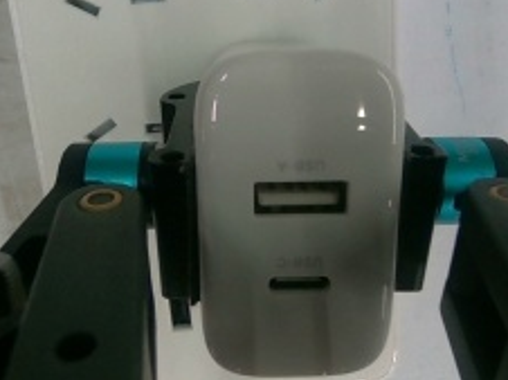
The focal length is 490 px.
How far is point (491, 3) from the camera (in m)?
0.138
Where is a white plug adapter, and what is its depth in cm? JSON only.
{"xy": [300, 106], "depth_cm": 7.8}
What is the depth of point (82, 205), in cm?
7.6
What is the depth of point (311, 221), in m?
0.083
